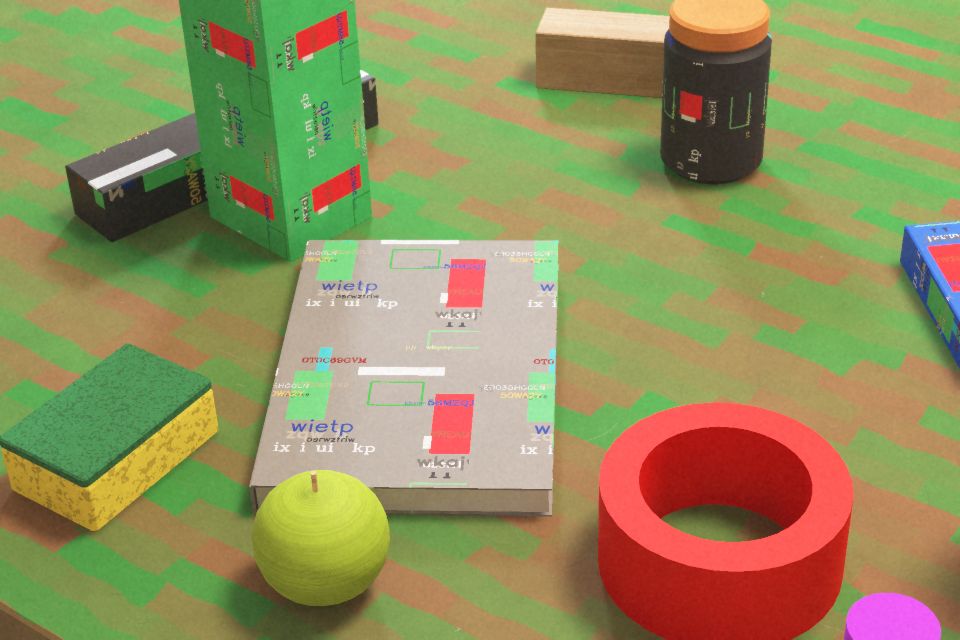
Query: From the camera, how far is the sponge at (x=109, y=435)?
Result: Approximately 817 mm
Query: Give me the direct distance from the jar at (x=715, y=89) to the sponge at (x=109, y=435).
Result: Approximately 409 mm
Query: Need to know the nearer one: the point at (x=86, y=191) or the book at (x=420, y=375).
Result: The book at (x=420, y=375)
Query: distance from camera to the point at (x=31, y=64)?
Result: Approximately 1200 mm
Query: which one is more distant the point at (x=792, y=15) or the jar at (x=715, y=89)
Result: The point at (x=792, y=15)
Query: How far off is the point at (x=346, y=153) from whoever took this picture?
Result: Approximately 988 mm
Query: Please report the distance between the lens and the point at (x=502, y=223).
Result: Approximately 1018 mm
